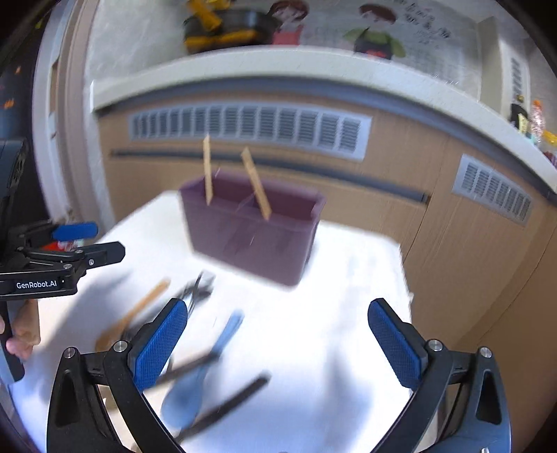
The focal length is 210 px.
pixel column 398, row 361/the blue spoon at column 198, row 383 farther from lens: the blue spoon at column 198, row 383
